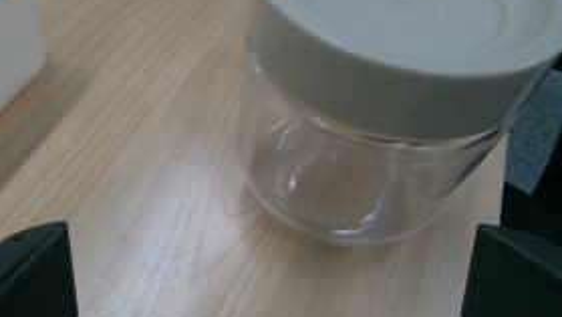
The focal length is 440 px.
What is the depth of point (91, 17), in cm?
24.3
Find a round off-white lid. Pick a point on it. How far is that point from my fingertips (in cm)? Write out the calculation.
Where the fingertips would meet: pixel (269, 243), depth ≈ 11.4 cm
Round off-white lid: pixel (413, 53), depth ≈ 9.2 cm
Forward = object depth − fingertip depth = 9.2 − 11.4 = -2.2 cm
Right of the fingertips ≈ 2.9 cm
Down from the fingertips ≈ -4.1 cm
Total distance = √(forward² + right² + down²) = √((-2.2)² + 2.9² + (-4.1)²) = 5.5 cm
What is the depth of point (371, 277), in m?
0.160
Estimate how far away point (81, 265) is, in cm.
16.0
